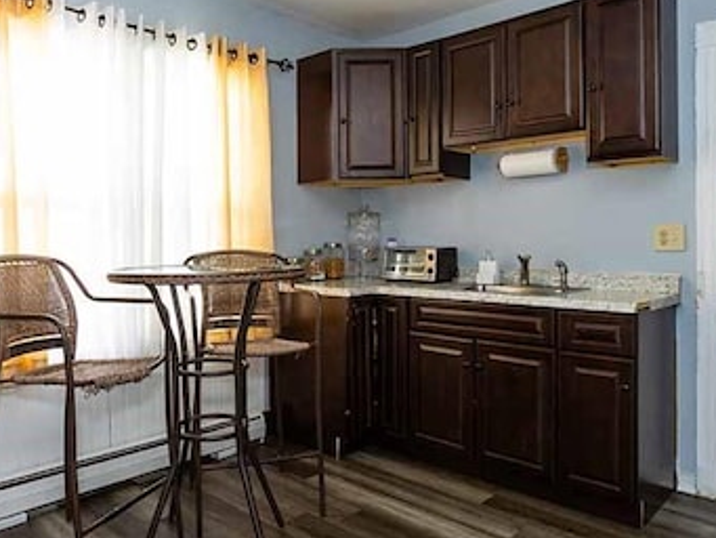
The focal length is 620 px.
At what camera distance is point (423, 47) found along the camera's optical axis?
3.52m

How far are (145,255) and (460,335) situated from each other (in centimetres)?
157

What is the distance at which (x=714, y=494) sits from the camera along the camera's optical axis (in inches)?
115

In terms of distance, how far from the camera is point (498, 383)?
2.97m

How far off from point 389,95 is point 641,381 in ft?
6.59

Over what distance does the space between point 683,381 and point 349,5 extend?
263 centimetres

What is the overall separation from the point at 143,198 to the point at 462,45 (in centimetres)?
186

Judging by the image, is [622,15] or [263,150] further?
[263,150]

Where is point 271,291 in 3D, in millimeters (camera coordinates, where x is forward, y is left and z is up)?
(2820, 401, -95)

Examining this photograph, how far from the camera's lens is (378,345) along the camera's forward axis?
3.39 metres

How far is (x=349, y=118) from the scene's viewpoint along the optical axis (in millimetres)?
3626

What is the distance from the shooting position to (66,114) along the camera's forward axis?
2611mm

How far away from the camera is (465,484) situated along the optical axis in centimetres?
302

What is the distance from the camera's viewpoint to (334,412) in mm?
3356

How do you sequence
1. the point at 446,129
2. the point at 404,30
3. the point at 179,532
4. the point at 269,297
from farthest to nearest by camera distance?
the point at 404,30 > the point at 446,129 > the point at 269,297 > the point at 179,532

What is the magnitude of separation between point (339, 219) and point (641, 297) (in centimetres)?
196

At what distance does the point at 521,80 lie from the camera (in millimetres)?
3123

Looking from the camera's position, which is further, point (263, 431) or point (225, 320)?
point (263, 431)

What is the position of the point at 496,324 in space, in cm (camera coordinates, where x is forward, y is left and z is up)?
(295, -63, -25)

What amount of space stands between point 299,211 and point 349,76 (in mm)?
868

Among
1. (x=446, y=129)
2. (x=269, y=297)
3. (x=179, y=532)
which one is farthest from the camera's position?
(x=446, y=129)

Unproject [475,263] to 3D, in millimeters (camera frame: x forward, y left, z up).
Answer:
(3731, -676, 40)

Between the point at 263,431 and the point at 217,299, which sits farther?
the point at 263,431
